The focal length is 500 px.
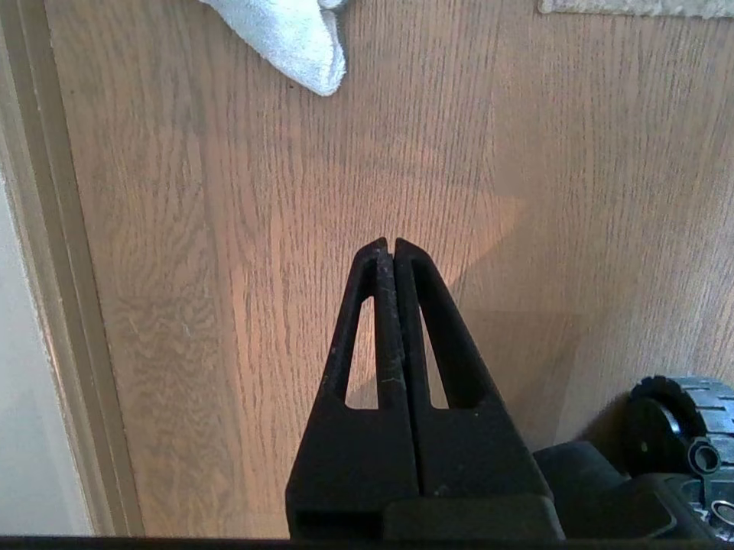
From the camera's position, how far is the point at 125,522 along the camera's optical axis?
0.579m

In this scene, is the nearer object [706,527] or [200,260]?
[706,527]

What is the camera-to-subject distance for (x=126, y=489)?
1.891ft

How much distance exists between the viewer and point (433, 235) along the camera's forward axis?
0.485 meters

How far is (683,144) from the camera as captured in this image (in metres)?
0.458

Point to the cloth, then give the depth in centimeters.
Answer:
(295,37), 36.6 centimeters

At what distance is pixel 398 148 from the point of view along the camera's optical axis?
0.452m

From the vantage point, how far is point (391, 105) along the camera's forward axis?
1.438 ft

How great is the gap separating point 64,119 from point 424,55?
1.031 ft

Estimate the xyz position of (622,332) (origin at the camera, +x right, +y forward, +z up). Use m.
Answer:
(0.265, 0.532, -0.061)

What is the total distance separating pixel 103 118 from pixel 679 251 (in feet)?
1.802

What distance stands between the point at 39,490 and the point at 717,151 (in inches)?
26.98

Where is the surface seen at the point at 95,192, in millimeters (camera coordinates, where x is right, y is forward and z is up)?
(-251, 453, 76)

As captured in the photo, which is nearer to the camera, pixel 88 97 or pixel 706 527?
pixel 706 527

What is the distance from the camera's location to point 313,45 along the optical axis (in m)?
0.374

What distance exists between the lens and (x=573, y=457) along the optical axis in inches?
19.81

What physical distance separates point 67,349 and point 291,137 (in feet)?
0.927
